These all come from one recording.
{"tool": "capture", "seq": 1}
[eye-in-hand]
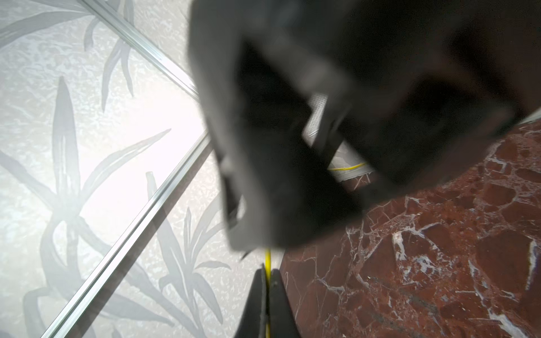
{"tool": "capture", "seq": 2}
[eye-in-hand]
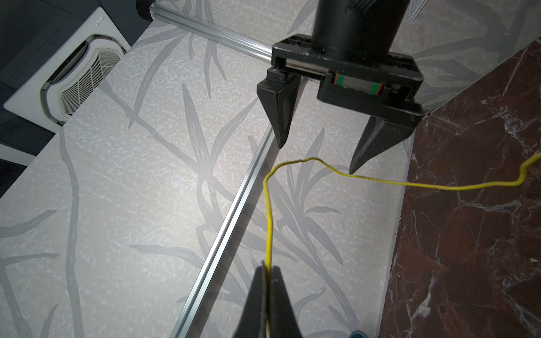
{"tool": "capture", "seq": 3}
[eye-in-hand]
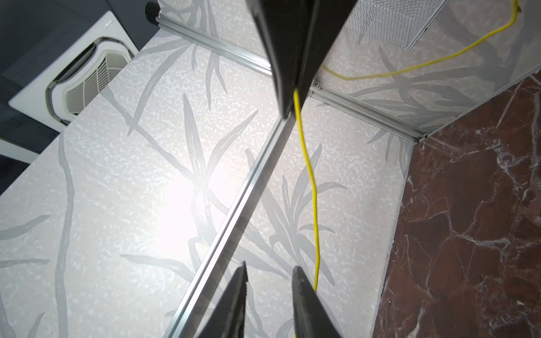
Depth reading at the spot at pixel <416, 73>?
In camera coordinates, the spot at pixel <416, 73> has a depth of 470 mm.

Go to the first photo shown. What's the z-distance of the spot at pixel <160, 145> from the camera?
The camera is separated from the spot at pixel <160, 145> by 525 mm.

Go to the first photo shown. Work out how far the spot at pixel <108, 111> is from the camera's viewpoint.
The estimated depth of the spot at pixel <108, 111> from the camera is 480 mm.

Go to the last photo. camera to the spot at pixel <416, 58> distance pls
Seen from the camera, the spot at pixel <416, 58> lies at a depth of 446 mm.

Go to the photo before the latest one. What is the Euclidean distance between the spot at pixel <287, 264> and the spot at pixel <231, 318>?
The segment joining the spot at pixel <287, 264> and the spot at pixel <231, 318> has a length of 167 mm.

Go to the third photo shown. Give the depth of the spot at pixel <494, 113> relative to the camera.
The z-distance from the camera to the spot at pixel <494, 113> is 348 mm.

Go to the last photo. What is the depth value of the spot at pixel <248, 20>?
The distance between the camera and the spot at pixel <248, 20> comes out to 559 mm.

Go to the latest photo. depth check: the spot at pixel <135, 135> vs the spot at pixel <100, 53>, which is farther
Given the spot at pixel <135, 135> and the spot at pixel <100, 53>, the farther one from the lens is the spot at pixel <100, 53>.

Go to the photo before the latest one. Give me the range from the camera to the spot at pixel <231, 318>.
The distance between the lens and the spot at pixel <231, 318> is 431 mm.

